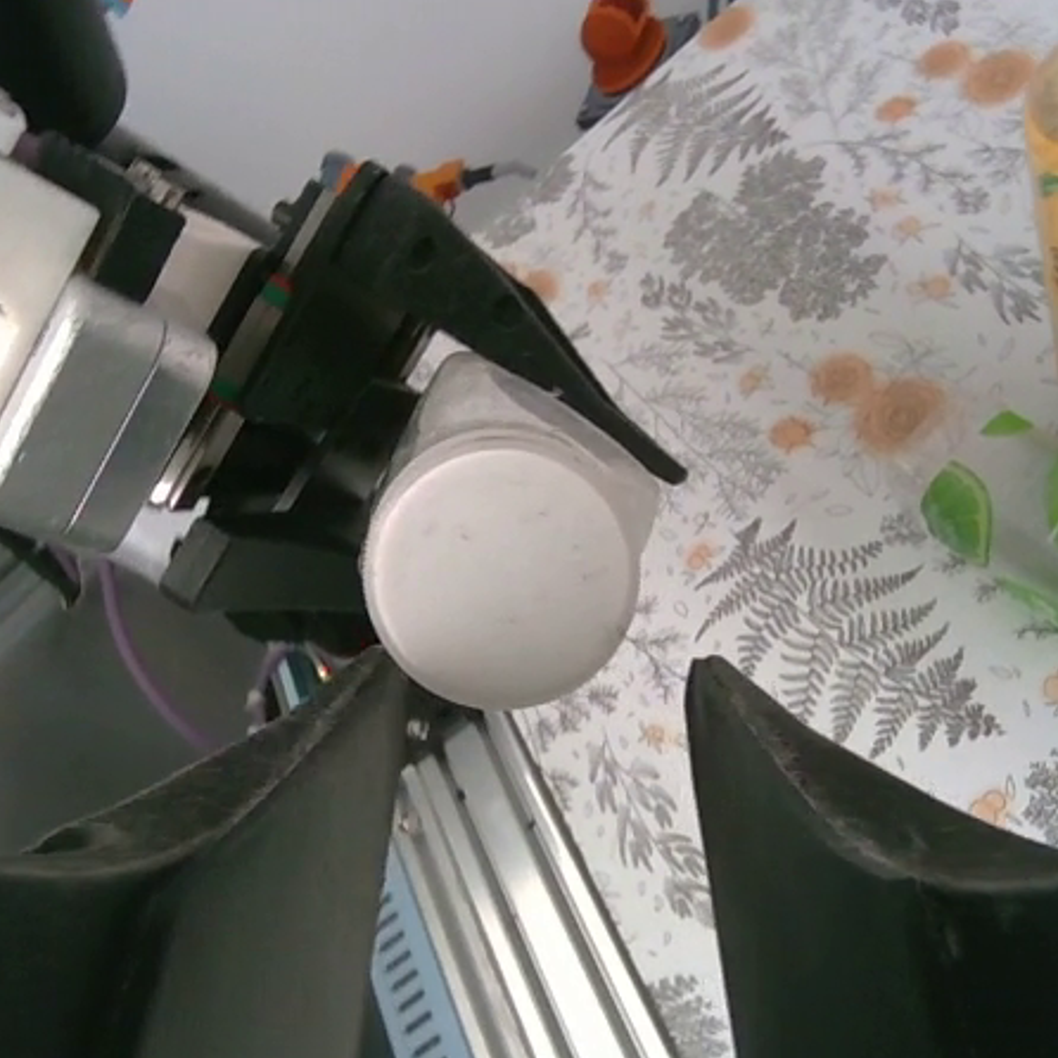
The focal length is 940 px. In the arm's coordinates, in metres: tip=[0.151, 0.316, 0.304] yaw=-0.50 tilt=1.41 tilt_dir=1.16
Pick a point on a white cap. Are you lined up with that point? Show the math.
White cap: pixel (499, 565)
Where the gripper would land if lowered vertically: (544, 668)
Offset right in the image ≈ 0.007 m (as if seen from straight overhead; perspective puts the point's pixel left of the landing spot)
Offset up in the image ≈ 0.005 m
Image right, in the arm's axes = (cos(yaw), sin(yaw)) = (cos(-0.50), sin(-0.50)) = (0.878, -0.479)
Image up, in the arm's axes = (-sin(yaw), cos(yaw)) = (0.479, 0.878)
Move = offset right · image right + offset up · image up = 0.007 · (0.878, -0.479) + 0.005 · (0.479, 0.878) = (0.009, 0.001) m
New position = tip + move = (0.151, 0.316) + (0.009, 0.001) = (0.160, 0.317) m
Distance to move = √(0.009² + 0.001²) = 0.009 m
Lined up (within 0.02 m)? 0.009 < 0.02, so yes
